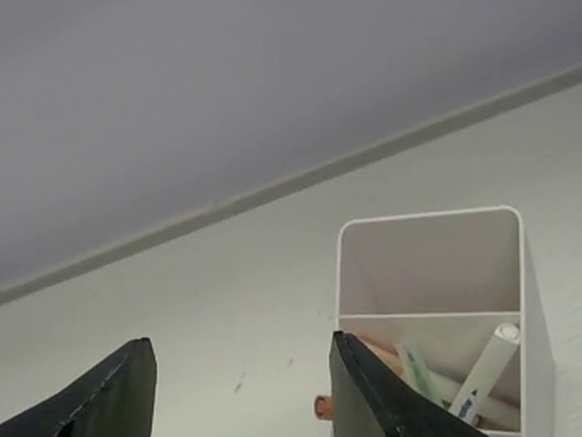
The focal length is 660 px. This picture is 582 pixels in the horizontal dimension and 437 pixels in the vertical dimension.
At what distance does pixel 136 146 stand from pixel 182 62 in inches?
4.03

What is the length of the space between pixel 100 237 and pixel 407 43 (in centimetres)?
37.1

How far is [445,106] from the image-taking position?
0.603 metres

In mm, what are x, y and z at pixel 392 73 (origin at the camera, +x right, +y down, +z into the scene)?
(87, -124, 578)

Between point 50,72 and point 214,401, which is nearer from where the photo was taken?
point 214,401

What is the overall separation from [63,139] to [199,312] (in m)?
0.208

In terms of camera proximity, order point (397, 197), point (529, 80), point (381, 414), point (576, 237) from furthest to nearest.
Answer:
point (529, 80)
point (397, 197)
point (576, 237)
point (381, 414)

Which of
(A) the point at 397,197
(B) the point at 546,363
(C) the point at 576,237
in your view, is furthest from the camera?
(A) the point at 397,197

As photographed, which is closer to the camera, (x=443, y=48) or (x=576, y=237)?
(x=576, y=237)

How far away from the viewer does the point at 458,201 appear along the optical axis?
0.517 metres

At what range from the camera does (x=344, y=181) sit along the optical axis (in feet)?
1.936

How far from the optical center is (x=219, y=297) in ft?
1.836

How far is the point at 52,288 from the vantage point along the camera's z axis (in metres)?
0.674

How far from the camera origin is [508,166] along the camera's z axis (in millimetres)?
519

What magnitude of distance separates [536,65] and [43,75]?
0.422 m

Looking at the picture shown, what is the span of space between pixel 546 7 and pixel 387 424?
52.8cm

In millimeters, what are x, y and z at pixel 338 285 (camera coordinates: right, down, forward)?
(25, 36, 344)

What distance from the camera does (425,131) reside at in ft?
1.953

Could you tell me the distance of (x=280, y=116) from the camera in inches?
23.74

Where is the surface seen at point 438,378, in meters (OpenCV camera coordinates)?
(0.079, 0.086, 0.349)

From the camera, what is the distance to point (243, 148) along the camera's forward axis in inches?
24.61

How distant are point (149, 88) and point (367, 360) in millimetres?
490

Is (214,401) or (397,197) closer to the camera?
(214,401)
